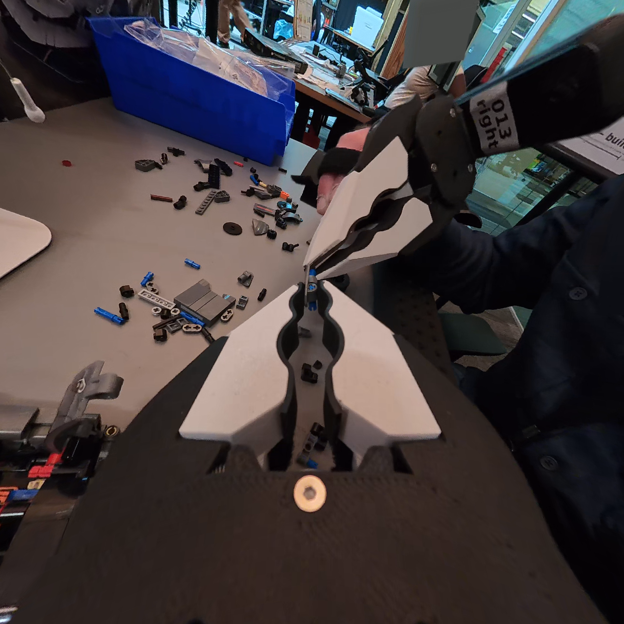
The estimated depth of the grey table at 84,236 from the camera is 0.258 meters.
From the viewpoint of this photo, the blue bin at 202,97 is 0.411 meters away.
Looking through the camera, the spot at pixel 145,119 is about 0.443 meters away.
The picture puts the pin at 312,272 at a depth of 0.161 meters.
